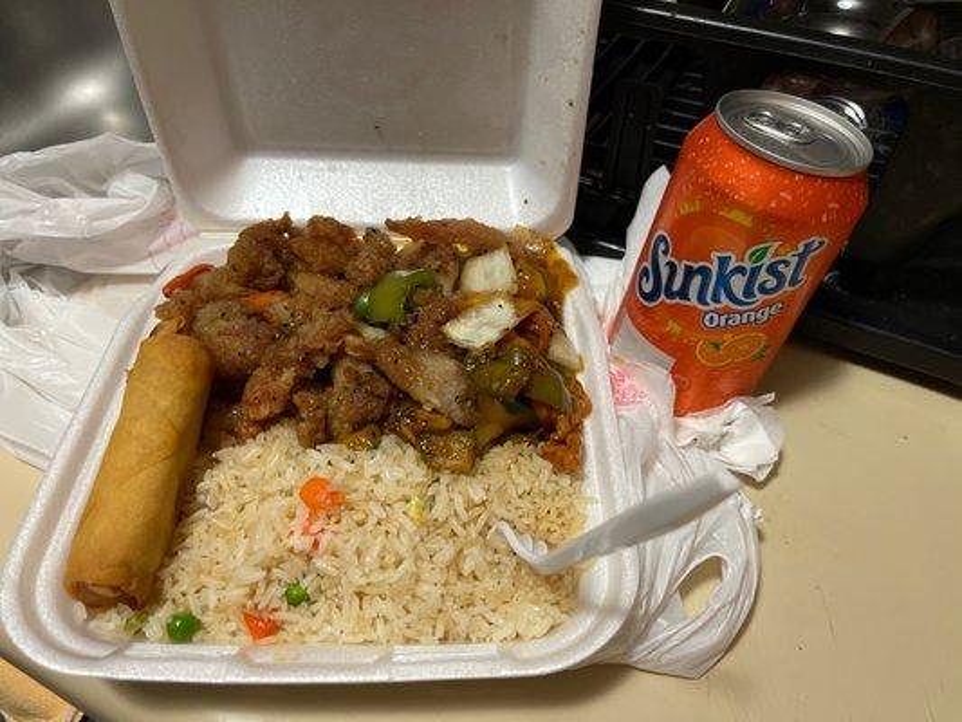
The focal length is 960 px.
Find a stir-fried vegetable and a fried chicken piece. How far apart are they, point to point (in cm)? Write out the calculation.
Stir-fried vegetable: pixel (392, 295), depth ≈ 42.4 cm
Fried chicken piece: pixel (325, 246), depth ≈ 45.0 cm
Gap in the image plane ≈ 4.2 cm
Depth gap = 45.0 − 42.4 = 2.6 cm
Straight-line distance = √(gap in the image plane² + depth gap²) = √(4.2² + 2.6²) = 4.9 cm
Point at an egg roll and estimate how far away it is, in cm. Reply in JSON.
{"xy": [141, 475], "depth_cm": 36.5}
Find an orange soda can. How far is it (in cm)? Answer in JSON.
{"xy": [740, 242], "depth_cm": 36.5}
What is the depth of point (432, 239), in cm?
45.9
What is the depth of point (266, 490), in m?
0.39
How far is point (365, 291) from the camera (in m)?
0.44
